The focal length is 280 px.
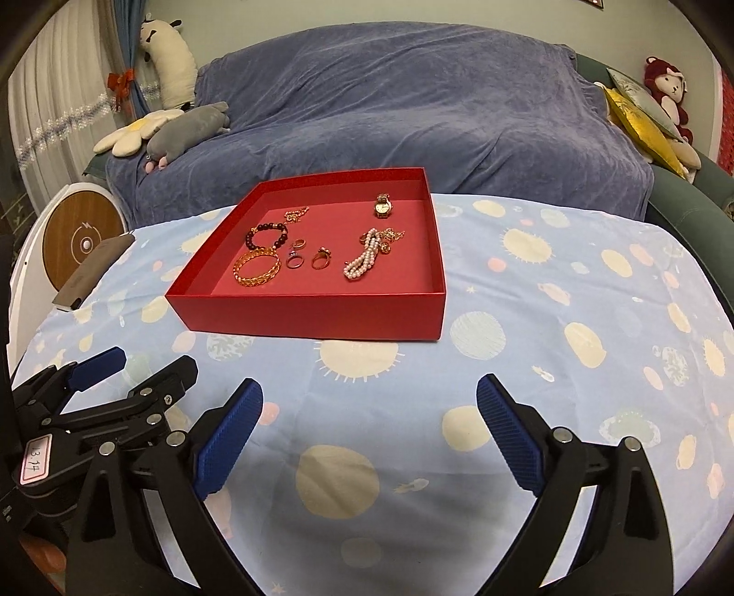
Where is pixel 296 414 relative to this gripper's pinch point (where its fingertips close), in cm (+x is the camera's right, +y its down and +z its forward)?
(-5.1, 4.4, 5.2)

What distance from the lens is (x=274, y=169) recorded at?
2.554 feet

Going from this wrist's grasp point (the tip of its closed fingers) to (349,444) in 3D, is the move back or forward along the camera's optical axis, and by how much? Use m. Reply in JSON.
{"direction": "forward", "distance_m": 0.035}

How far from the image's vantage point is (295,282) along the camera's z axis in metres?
0.28

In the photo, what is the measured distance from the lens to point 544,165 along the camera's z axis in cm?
65.7

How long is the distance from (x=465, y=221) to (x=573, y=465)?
32.4 centimetres

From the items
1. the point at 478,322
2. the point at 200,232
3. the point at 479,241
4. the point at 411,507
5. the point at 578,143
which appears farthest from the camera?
the point at 578,143

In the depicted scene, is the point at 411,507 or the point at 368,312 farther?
the point at 368,312

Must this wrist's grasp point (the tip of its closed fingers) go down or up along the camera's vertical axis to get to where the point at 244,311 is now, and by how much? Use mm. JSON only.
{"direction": "up", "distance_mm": 26}

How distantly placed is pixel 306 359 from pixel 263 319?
0.05 metres

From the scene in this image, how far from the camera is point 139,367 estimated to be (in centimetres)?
21.2

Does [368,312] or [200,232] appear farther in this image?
[200,232]

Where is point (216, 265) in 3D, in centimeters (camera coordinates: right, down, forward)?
(-17.2, -3.8, 29.0)

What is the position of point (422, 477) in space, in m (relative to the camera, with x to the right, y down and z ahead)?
(0.033, 0.108, 0.143)

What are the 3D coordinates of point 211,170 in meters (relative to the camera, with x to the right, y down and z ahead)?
(-0.537, -0.438, 0.793)

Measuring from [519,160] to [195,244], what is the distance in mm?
828

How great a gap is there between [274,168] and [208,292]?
0.65 meters

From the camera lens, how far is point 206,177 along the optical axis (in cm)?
80.2

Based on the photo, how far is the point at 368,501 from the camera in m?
0.14

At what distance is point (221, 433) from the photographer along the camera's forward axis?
2.81 inches

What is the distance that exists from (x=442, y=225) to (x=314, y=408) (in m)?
0.25

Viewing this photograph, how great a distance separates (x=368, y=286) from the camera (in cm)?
26.3

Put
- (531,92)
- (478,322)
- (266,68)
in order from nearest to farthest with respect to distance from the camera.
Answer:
(478,322) → (531,92) → (266,68)

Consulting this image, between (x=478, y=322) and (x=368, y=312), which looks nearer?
(x=368, y=312)

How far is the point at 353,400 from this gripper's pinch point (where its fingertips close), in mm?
67

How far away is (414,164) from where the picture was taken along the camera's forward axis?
725 millimetres

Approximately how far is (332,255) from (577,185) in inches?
33.13
